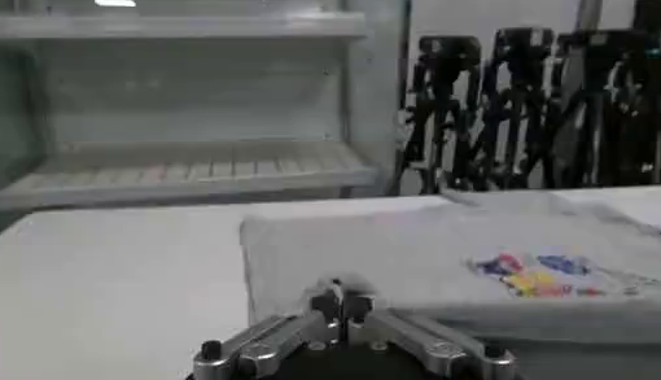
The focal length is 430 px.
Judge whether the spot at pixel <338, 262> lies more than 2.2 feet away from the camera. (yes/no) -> No.
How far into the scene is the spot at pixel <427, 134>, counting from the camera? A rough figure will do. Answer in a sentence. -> Measured from the camera, the spot at pixel <427, 134> is 5 feet away.
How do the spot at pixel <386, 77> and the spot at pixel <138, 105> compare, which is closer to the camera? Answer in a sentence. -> Looking at the spot at pixel <386, 77> and the spot at pixel <138, 105>, the camera sits closer to the spot at pixel <386, 77>.
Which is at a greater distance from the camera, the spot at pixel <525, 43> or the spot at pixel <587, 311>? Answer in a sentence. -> In this photo, of the spot at pixel <525, 43> and the spot at pixel <587, 311>, the more distant one is the spot at pixel <525, 43>.
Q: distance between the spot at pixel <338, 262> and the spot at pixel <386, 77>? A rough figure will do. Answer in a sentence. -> A string stretched from the spot at pixel <338, 262> to the spot at pixel <386, 77> would measure 2 feet.
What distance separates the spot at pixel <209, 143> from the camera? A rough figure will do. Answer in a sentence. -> Looking through the camera, the spot at pixel <209, 143> is about 5 feet away.
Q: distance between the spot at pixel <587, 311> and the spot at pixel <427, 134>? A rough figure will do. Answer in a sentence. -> From the spot at pixel <587, 311> to the spot at pixel <427, 134> it is 3 feet.
